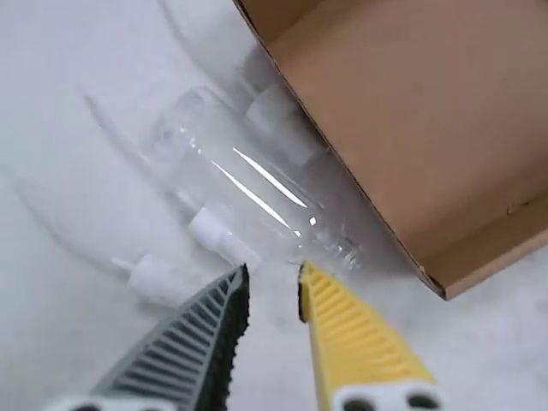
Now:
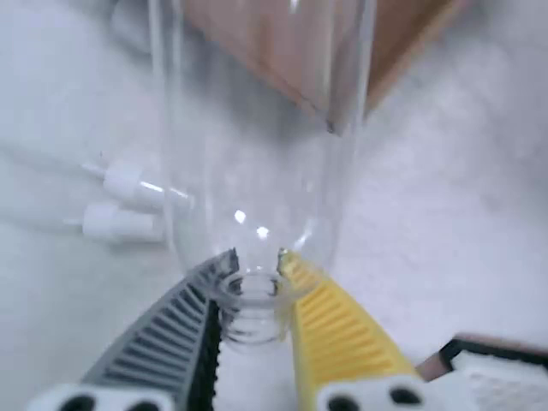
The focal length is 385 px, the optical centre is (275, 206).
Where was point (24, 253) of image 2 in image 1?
[63, 289]
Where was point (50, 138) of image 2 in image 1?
[136, 185]
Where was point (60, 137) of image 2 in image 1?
[145, 187]
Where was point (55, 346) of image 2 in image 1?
[53, 398]
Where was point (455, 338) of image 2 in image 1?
out of view
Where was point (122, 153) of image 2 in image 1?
[197, 217]
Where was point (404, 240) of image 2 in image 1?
[469, 389]
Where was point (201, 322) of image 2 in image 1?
on the gripper
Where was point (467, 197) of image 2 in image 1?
[546, 358]
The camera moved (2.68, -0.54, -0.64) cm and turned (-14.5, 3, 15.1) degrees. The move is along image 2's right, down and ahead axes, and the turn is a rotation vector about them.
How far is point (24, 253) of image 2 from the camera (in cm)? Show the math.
Match in image 1: (63, 289)
Lens distortion: small
Without the rotation = (63, 289) rotated by (14.5, -3, -15.1) degrees = (62, 246)
Disparity in x = 62 - 24 = 38 px
Pixels from centre = 62 - 275 = -213 px
Depth = (focal length * move right - pixels from centre * move ahead) / disparity = (385 * 2.68 - (-213) * (-0.64)) / 38 = (1031.8 - 136.32) / 38 = 895.48 / 38 = 23.6 cm
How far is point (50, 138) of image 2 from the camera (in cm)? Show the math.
Match in image 1: (136, 185)
Lens distortion: small
Without the rotation = (136, 185) rotated by (14.5, -3, -15.1) degrees = (94, 126)
Disparity in x = 94 - 50 = 44 px
Pixels from centre = 94 - 275 = -181 px
Depth = (focal length * move right - pixels from centre * move ahead) / disparity = (385 * 2.68 - (-181) * (-0.64)) / 44 = (1031.8 - 115.84) / 44 = 915.96 / 44 = 20.8 cm
